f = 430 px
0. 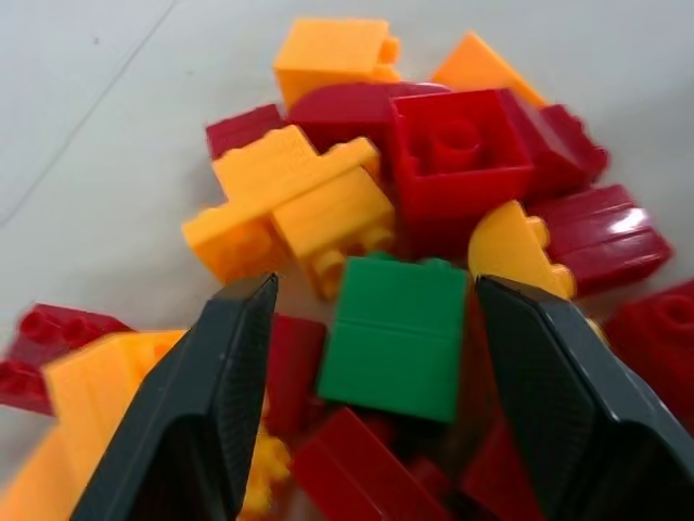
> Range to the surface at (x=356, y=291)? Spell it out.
Four inches.
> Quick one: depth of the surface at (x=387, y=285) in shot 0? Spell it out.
Four inches.
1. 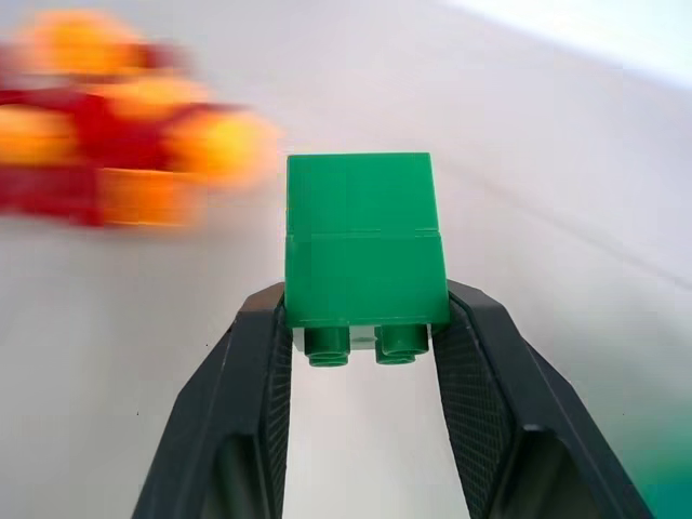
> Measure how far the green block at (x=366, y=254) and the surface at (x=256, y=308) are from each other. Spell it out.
One inch.
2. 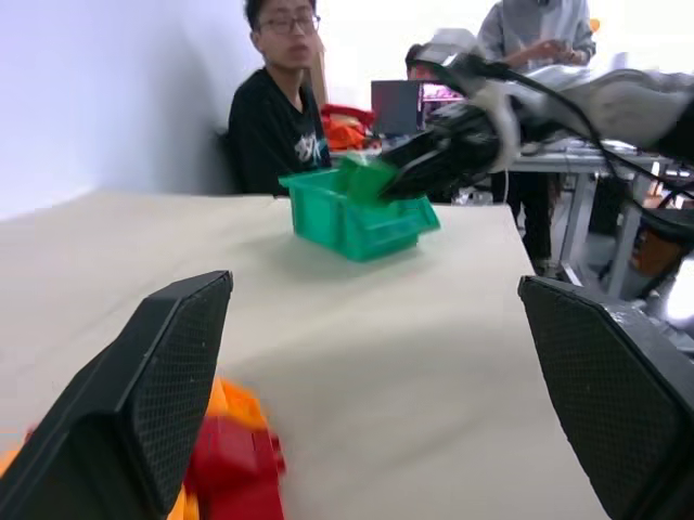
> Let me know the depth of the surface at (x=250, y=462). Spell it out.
Eight inches.
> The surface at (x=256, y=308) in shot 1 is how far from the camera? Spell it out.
Three inches.
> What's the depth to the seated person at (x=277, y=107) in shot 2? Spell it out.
Forty inches.
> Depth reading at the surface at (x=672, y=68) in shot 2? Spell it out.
Twelve inches.
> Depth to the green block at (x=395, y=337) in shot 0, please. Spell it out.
Four inches.
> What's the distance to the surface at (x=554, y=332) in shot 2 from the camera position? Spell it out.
Three inches.
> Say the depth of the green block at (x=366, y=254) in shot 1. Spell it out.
Three inches.
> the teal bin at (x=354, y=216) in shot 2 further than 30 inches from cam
No.
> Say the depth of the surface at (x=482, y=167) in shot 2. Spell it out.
Thirteen inches.
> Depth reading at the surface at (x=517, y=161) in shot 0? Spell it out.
Four inches.
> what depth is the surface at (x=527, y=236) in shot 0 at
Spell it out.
Four inches.
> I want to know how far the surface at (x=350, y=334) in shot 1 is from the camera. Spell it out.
Four inches.
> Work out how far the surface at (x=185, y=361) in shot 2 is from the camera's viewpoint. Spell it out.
Three inches.
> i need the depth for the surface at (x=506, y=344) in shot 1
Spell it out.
Three inches.
